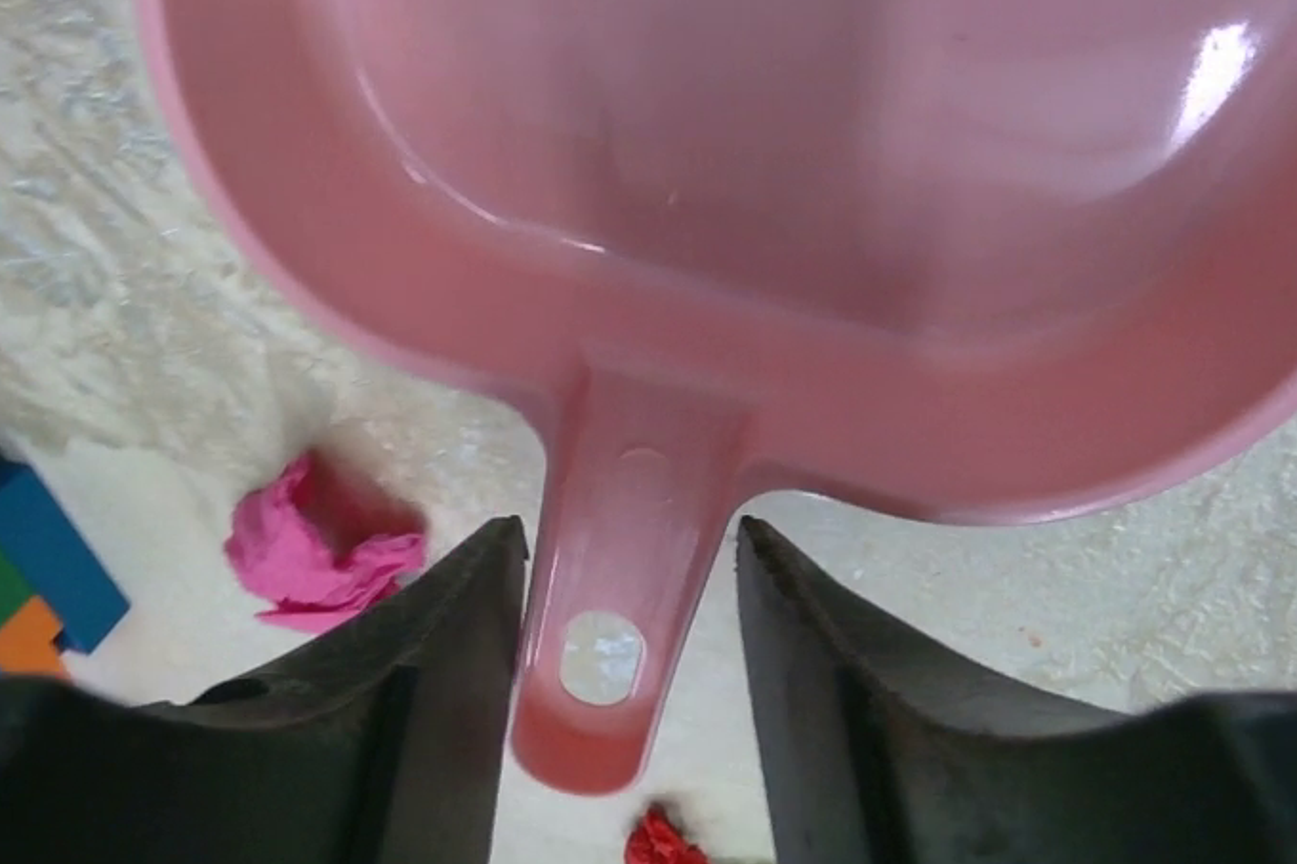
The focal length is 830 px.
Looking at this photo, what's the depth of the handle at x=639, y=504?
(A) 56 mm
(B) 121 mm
B
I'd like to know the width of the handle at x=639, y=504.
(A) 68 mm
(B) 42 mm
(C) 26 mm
C
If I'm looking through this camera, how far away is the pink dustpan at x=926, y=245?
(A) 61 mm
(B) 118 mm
B
